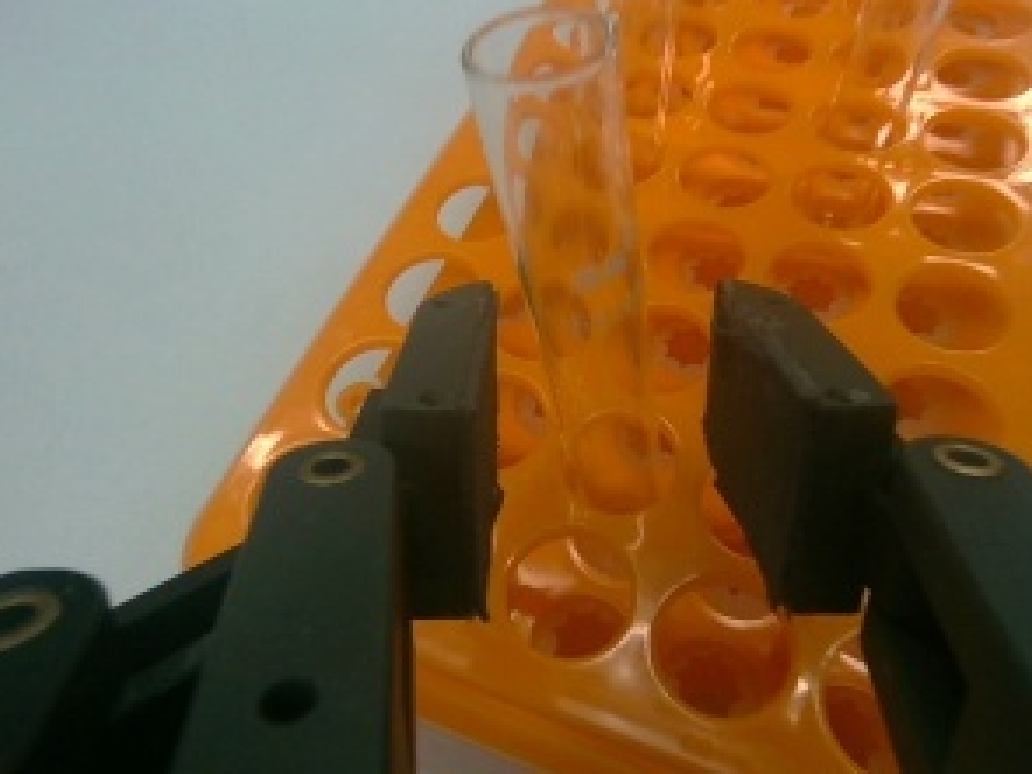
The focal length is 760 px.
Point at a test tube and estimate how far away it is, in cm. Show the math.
Location: (918, 8)
Opposite edges: (858, 23), (933, 50)
Size in pixels = sqrt((933 - 858)**2 + (50 - 23)**2) = 80 px
Real size ~ 1.9 cm
Distance from the camera = focal length * real size / size in pixels = 760 * 1.9 / 80 = 18.1 cm
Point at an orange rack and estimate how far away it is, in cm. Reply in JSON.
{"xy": [634, 667], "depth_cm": 10.3}
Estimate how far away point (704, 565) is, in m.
0.110
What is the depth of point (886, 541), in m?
0.072
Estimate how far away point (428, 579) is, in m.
0.078
